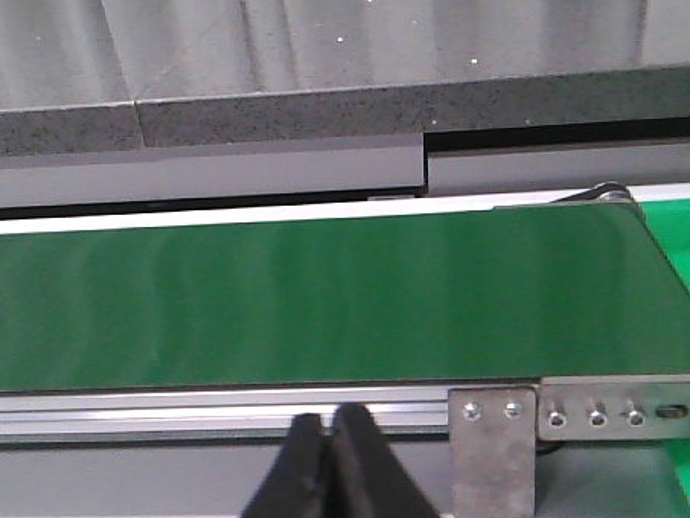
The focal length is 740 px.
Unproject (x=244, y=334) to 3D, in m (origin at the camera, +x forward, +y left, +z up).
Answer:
(0.328, 0.044, -0.033)

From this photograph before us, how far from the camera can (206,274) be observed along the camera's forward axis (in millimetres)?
376

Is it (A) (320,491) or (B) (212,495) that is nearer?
(A) (320,491)

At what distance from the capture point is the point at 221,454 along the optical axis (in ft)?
1.179

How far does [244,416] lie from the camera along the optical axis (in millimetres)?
302

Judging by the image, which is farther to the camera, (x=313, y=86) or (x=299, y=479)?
(x=313, y=86)

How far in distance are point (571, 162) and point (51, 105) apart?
1.324 feet

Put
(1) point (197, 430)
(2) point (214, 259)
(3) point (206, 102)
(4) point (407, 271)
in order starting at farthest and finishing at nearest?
(3) point (206, 102), (2) point (214, 259), (4) point (407, 271), (1) point (197, 430)

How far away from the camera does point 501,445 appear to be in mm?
294

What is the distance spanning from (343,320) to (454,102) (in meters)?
0.273

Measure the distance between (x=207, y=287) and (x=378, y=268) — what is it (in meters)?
0.084

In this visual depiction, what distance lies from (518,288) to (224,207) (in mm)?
340

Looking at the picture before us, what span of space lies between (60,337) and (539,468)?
0.736 feet

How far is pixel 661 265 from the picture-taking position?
346mm

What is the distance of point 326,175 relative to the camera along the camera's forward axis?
59.8 centimetres

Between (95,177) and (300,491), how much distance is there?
570mm

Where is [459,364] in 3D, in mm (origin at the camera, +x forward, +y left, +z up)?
(294, -45, -42)

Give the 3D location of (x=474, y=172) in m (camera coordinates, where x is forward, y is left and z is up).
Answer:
(0.589, -0.102, 0.068)

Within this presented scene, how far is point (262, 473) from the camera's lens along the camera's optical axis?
345 mm

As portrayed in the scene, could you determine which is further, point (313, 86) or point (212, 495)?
point (313, 86)

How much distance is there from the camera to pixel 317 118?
1.841 feet

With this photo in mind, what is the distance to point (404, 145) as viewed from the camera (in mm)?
580

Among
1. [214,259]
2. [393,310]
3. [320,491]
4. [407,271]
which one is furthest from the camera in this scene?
[214,259]
